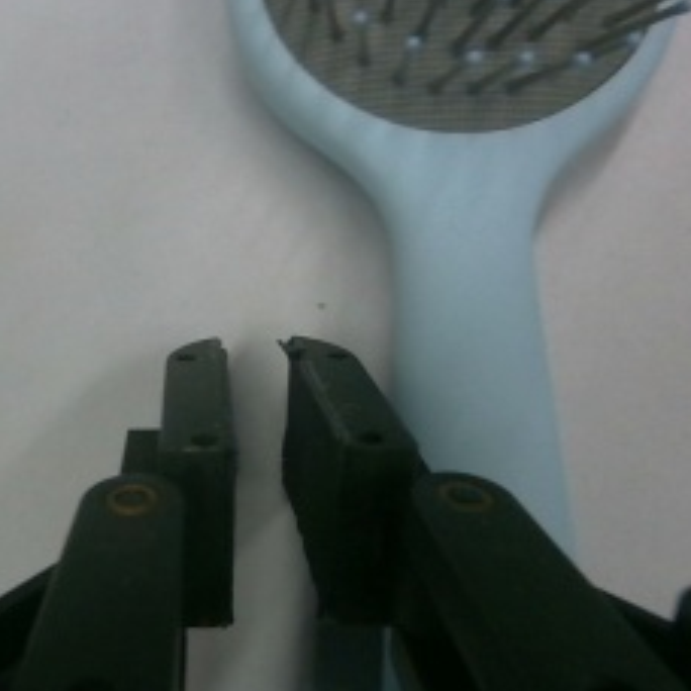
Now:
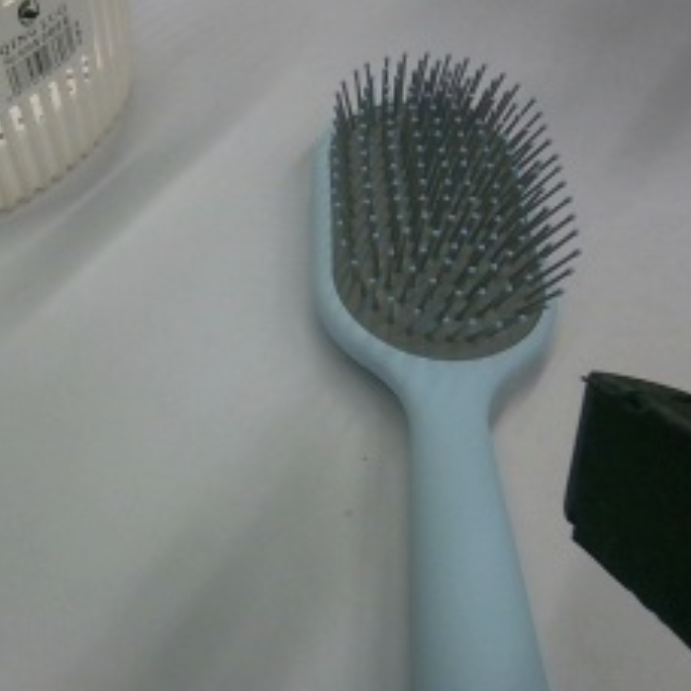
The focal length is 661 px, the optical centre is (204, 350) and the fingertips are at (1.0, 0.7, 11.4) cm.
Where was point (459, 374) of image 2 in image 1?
[486, 155]
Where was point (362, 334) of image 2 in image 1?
[311, 91]
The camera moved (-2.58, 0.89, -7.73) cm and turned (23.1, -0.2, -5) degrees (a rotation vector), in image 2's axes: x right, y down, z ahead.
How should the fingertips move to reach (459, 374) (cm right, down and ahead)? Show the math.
Same point in image 1: (486, 155)
Lens distortion: small
With the camera's turn undone = (486, 155) rotated by (-23.1, 0.2, 5) degrees = (485, 451)
Shift in y = 451 - 374 = 77 px
Pixels from centre = 451 - 350 = 101 px
Depth = (focal length * move down - pixels from centre * move ahead) / shift = (661 * 0.89 - 101 * (-7.73)) / 77 = (588.29 - (-780.73)) / 77 = 1369.02 / 77 = 17.8 cm
Right of the camera = (x - centre x) * depth / focal length = (459 - 204) * 17.8 / 661 = 6.9 cm
Down from the camera = (y - centre y) * depth / focal length = (374 - 350) * 17.8 / 661 = 0.6 cm
From the fingertips = (right, down, depth) - fingertips = (6.9, 0.6, 17.8) - (1.0, 0.7, 11.4) = (5.9, -0.1, 6.4) cm
Between the fingers? no
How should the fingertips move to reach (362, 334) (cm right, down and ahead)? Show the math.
Same point in image 1: (311, 91)
Lens distortion: small
With the camera's turn undone = (311, 91) rotated by (-23.1, 0.2, 5) degrees = (316, 379)
Shift in x = 316 - 362 = -46 px
Pixels from centre = 316 - 204 = 112 px
Depth = (focal length * move right - pixels from centre * move ahead) / shift = (661 * (-2.58) - 112 * (-7.73)) / (-46) = (-1705.38 - (-865.76)) / (-46) = -839.62 / (-46) = 18.3 cm
Right of the camera = (x - centre x) * depth / focal length = (362 - 204) * 18.3 / 661 = 4.4 cm
Down from the camera = (y - centre y) * depth / focal length = (334 - 350) * 18.3 / 661 = -0.4 cm
From the fingertips = (right, down, depth) - fingertips = (4.4, -0.4, 18.3) - (1.0, 0.7, 11.4) = (3.4, -1.1, 6.9) cm
Between the fingers? no
